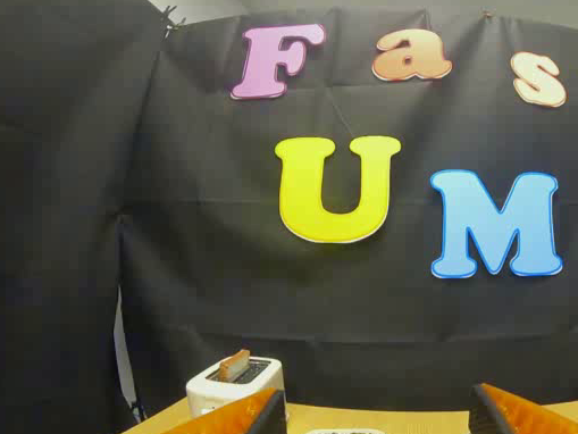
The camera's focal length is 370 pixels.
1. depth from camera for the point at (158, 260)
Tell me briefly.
I'd estimate 0.947 m.
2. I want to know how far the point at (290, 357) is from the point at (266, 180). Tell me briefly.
Roughly 0.492 m in a straight line.
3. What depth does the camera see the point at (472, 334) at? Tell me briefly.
Its depth is about 0.733 m.
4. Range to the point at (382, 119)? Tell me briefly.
Roughly 0.899 m from the viewpoint.
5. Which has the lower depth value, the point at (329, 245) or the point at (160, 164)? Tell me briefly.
the point at (329, 245)
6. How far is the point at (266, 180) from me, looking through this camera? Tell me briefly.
Somewhere near 0.925 m.
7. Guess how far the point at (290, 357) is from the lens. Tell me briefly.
I'd say 0.820 m.
